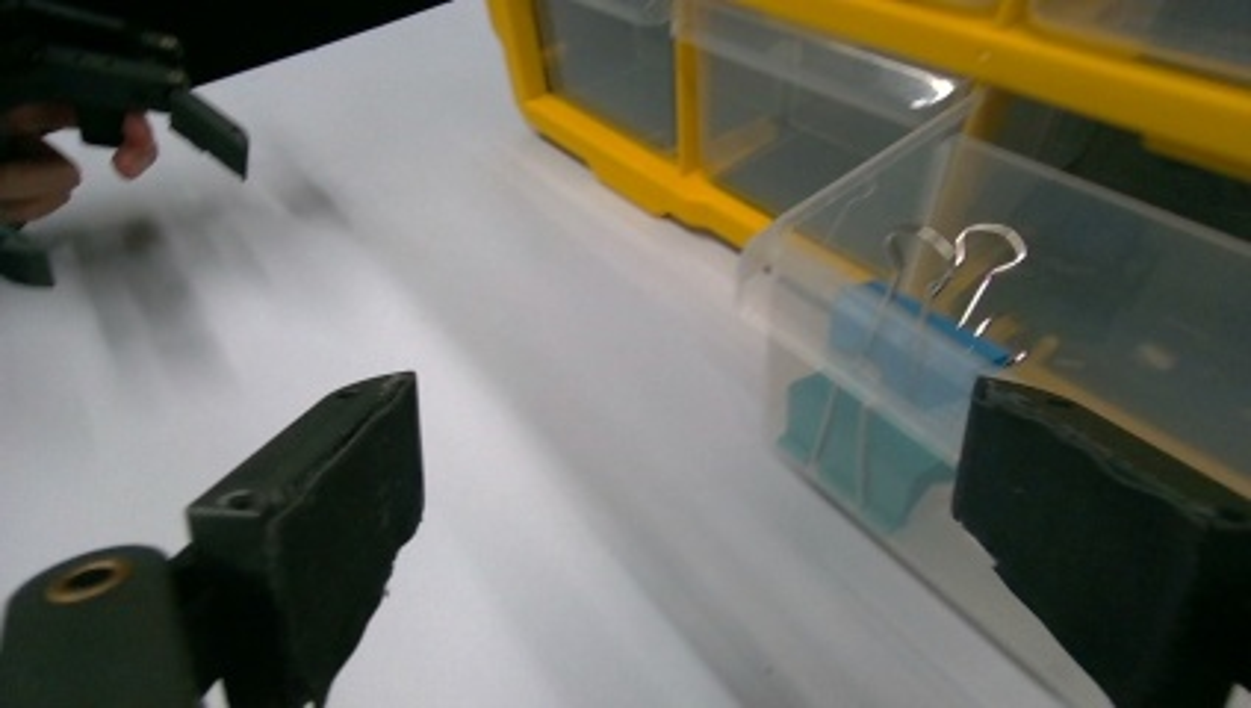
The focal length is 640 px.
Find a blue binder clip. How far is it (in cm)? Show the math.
Position in the image: (854, 446)
Opposite edges: (833, 494), (991, 224)
Apparent size = √((991 − 833)² + (494 − 224)²) = 313 px
True size ≈ 8.7 cm
Depth = focal length × true size / apparent size = 640 × 8.7 / 313 = 17.8 cm
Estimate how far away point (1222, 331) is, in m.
0.146
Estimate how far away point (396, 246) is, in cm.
32.4
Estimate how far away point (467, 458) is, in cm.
23.4
